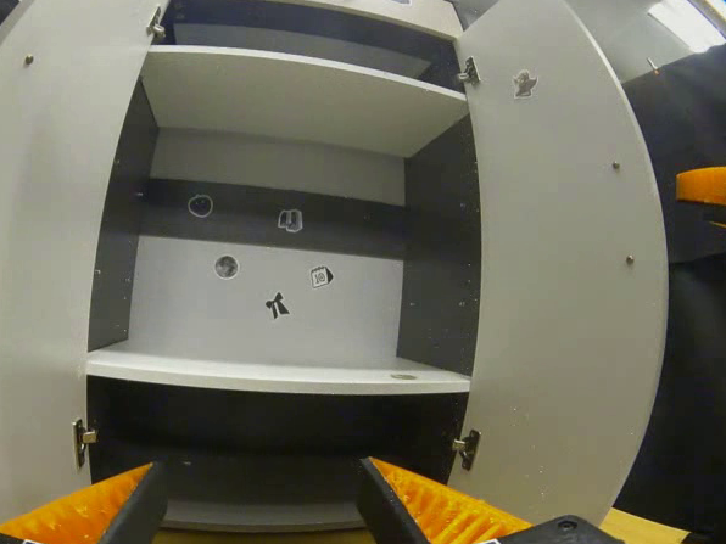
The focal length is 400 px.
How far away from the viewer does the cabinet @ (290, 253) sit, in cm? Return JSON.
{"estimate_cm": 68.9}

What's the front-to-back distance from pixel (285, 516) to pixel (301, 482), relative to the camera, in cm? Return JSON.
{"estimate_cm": 11.3}

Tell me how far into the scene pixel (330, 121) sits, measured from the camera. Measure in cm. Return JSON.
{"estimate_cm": 62.9}

